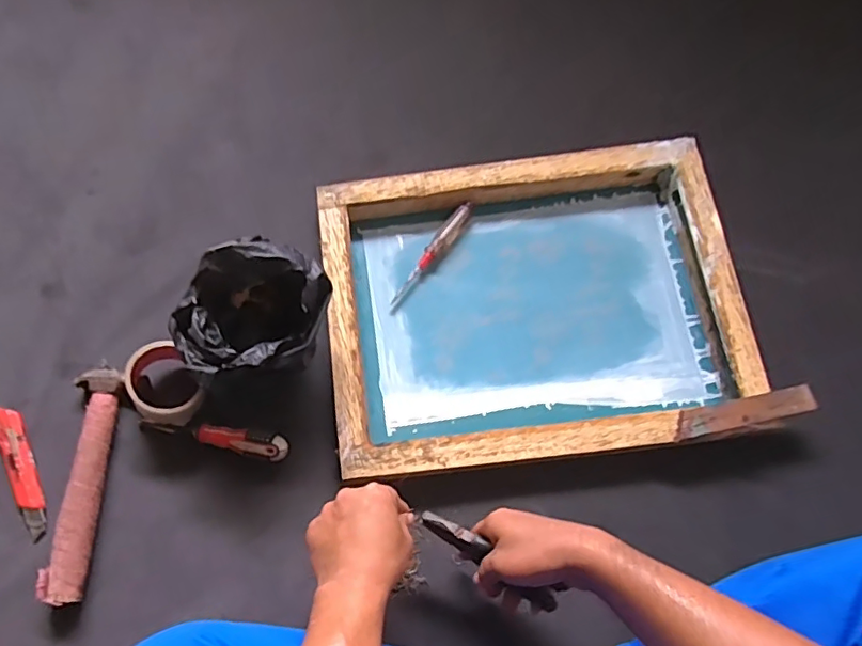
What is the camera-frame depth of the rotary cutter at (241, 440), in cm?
68.8
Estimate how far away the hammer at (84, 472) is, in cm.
67.5
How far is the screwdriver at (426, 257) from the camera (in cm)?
75.4
